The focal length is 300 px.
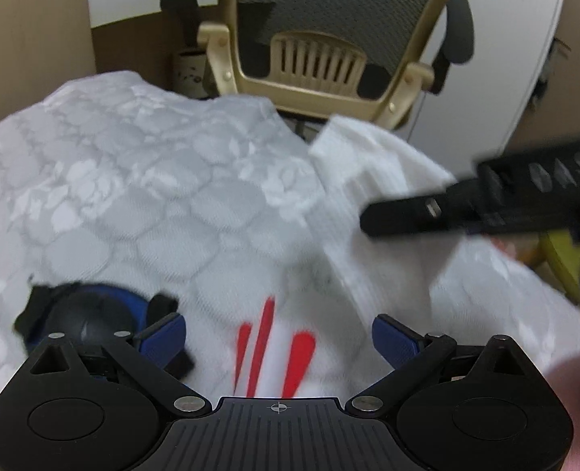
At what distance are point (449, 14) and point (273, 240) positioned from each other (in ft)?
1.985

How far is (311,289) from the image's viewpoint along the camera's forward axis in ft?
0.814

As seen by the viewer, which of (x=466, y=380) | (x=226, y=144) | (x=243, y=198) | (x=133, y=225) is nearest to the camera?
(x=466, y=380)

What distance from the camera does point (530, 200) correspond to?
2.72 inches

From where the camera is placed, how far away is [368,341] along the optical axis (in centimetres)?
21.9

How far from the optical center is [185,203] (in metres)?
0.290

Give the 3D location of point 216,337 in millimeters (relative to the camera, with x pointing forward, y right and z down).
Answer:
(208, -54, 74)

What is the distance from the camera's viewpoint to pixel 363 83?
0.569 meters

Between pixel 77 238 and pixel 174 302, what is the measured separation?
141mm

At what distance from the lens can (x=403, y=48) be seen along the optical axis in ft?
1.695

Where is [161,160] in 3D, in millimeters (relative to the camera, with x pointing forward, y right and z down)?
(325, -149, -89)

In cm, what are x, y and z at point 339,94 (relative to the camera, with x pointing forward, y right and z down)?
(56.5, 10.3, -28.7)

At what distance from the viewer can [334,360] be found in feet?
0.679

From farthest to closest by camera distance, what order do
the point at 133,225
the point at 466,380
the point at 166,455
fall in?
the point at 133,225, the point at 466,380, the point at 166,455

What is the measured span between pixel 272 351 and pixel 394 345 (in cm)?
11.5

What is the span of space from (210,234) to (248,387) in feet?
0.461

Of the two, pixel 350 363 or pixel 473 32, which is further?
pixel 473 32

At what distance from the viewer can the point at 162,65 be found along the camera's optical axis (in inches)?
50.02

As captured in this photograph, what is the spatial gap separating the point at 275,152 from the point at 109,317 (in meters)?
0.273

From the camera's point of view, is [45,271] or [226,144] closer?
[45,271]

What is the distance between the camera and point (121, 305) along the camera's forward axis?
193mm

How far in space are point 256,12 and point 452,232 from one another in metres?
0.594

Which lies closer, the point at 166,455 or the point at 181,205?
the point at 166,455
